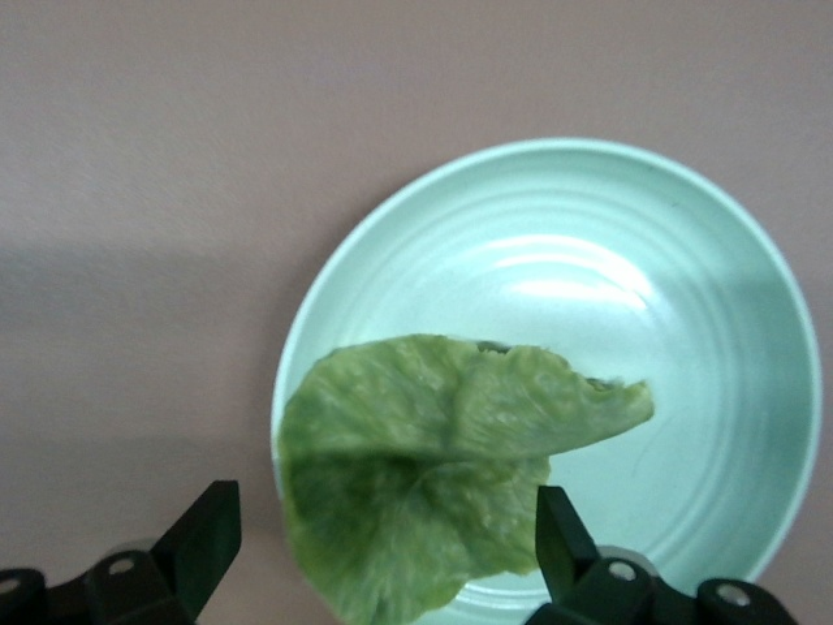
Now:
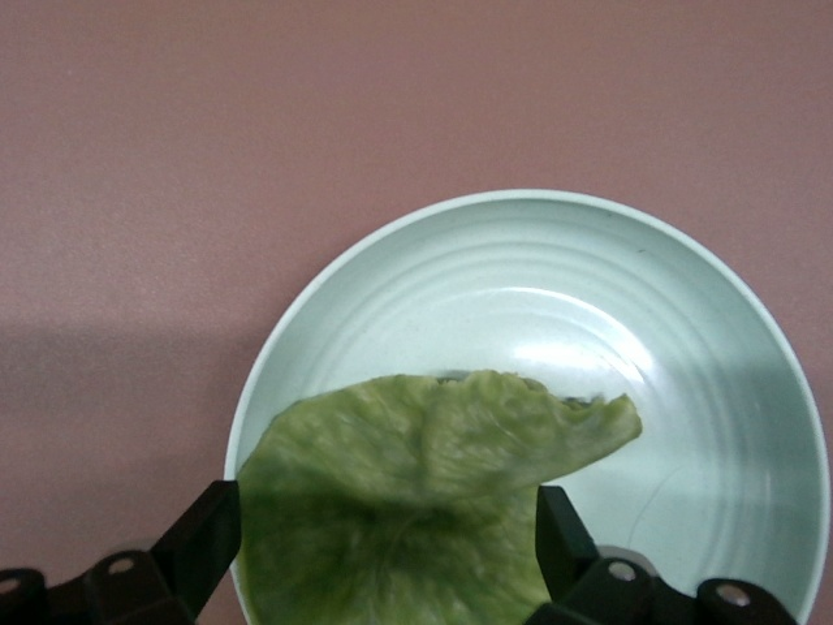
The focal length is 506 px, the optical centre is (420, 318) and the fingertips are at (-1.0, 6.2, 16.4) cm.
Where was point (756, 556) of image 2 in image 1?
[747, 476]
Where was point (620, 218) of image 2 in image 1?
[659, 170]
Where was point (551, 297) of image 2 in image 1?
[582, 247]
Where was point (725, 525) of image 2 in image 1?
[721, 448]
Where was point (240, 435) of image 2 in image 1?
[288, 374]
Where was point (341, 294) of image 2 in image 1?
[382, 239]
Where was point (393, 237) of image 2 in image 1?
[438, 183]
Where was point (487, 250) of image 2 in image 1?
[525, 198]
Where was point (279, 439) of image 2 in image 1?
[320, 381]
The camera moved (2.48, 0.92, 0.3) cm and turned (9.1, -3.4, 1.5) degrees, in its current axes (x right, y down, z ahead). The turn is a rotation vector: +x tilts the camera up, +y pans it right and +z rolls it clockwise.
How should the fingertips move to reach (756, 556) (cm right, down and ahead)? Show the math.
Match in image 1: (747, 476)
Lens distortion: small
Without the rotation = (747, 476) rotated by (-9.1, 3.4, -1.5) degrees = (821, 569)
Disparity in x = 821 - 756 = 65 px
Pixels from centre = 821 - 420 = 401 px
Depth = (focal length · move right - pixels from centre · move ahead) / disparity = (506 · 2.48 - 401 · 0.3) / 65 = (1254.88 - 120.3) / 65 = 1134.58 / 65 = 17.5 cm
Right of the camera ≈ 11.8 cm
Down from the camera ≈ 8.3 cm
Offset = (right, down, depth) - fingertips = (11.8, 8.3, 17.5) - (-1.0, 6.2, 16.4) = (12.8, 2.1, 1.1) cm
Between the fingers? no
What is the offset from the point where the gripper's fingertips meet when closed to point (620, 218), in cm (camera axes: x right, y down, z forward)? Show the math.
Match in image 1: (659, 170)
Lens distortion: small
Without the rotation = (659, 170) rotated by (-9.1, 3.4, -1.5) degrees = (685, 245)
Disparity in x = 685 - 620 = 65 px
Pixels from centre = 685 - 420 = 265 px
Depth = (focal length · move right - pixels from centre · move ahead) / disparity = (506 · 2.48 - 265 · 0.3) / 65 = (1254.88 - 79.5) / 65 = 1175.38 / 65 = 18.1 cm
Right of the camera = (x - centre x) · depth / focal length = (620 - 420) · 18.1 / 506 = 7.2 cm
Down from the camera = (y - centre y) · depth / focal length = (218 - 318) · 18.1 / 506 = -3.6 cm
Offset = (right, down, depth) - fingertips = (7.2, -3.6, 18.1) - (-1.0, 6.2, 16.4) = (8.2, -9.8, 1.7) cm
Between the fingers? no
